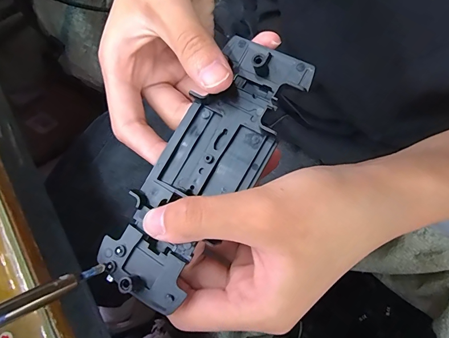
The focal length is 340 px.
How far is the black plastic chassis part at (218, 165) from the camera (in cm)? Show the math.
Endpoints: (277, 51), (128, 293)
True size ~ 13.1 cm
Apparent size = sqrt((277 - 128)**2 + (293 - 51)**2) = 284 px
Depth = focal length * true size / apparent size = 340 * 13.1 / 284 = 15.7 cm
